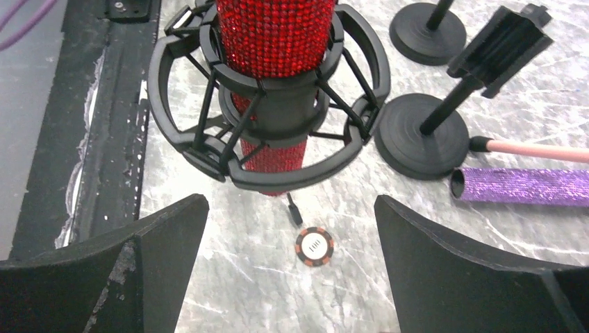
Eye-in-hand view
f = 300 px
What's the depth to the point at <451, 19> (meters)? Around 0.438 m
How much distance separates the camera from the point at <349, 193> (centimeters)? Around 34.2 cm
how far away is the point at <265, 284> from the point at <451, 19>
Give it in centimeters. Around 44.3 cm
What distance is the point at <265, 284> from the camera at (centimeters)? Around 30.0 cm
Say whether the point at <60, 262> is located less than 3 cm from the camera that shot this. No
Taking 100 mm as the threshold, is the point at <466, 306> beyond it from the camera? No
